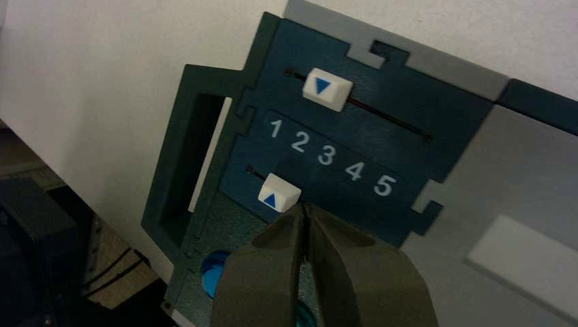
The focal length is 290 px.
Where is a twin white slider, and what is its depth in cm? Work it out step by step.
Pixel: (327, 89)
Edges: (305, 81), (347, 98)
Span in pixels = √((347 - 305)² + (98 - 81)²) = 45 px
Actual span ≈ 2.0 cm
Distance = focal length · actual span / span in pixels = 290 · 2.0 / 45 = 12.9 cm
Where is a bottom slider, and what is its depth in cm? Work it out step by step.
Pixel: (279, 193)
Edges: (271, 208), (286, 181)
Span in pixels = √((286 - 271)² + (208 - 181)²) = 31 px
Actual span ≈ 1.5 cm
Distance = focal length · actual span / span in pixels = 290 · 1.5 / 31 = 14.0 cm
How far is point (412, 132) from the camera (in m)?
0.125
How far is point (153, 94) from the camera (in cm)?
29.3
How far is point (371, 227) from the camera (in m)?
0.139
